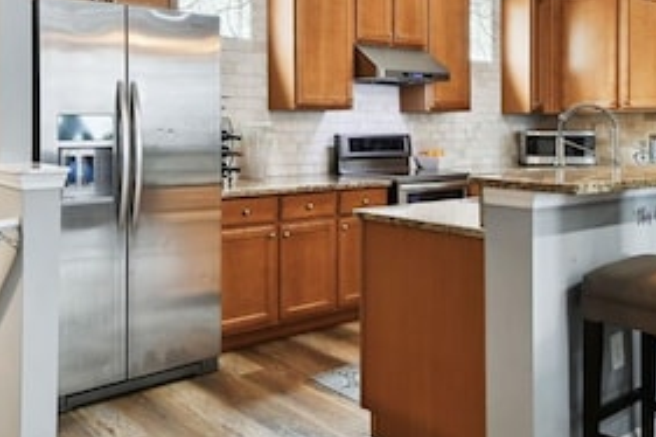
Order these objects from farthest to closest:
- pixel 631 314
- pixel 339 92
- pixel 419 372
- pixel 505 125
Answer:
1. pixel 505 125
2. pixel 339 92
3. pixel 419 372
4. pixel 631 314

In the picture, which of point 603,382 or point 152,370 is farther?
point 152,370

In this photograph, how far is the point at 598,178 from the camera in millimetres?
2279

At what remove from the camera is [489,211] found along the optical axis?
236 centimetres

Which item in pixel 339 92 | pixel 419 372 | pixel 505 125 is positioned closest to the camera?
pixel 419 372

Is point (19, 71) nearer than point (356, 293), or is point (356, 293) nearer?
point (19, 71)

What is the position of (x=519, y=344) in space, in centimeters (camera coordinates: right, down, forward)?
(60, 38, 234)

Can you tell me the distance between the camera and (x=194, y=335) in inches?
146

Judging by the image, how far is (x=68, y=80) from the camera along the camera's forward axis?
10.3 feet

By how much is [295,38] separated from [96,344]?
2.30 meters

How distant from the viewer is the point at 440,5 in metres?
5.38

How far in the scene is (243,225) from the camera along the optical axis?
4005 mm

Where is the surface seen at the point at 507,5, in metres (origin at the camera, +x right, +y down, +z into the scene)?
(1.61, -1.93, 6.23)

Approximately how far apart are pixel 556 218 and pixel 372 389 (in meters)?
1.07

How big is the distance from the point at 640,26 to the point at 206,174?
3920mm

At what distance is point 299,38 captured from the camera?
178 inches

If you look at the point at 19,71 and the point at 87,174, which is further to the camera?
the point at 87,174

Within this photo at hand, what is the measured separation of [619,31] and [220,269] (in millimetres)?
3985

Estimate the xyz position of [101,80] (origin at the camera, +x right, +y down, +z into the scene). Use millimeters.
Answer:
(-1091, -664, 3229)

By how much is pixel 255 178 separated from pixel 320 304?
930 mm

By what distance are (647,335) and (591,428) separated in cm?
36

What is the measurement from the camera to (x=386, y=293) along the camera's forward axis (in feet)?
9.26

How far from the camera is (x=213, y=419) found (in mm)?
3221
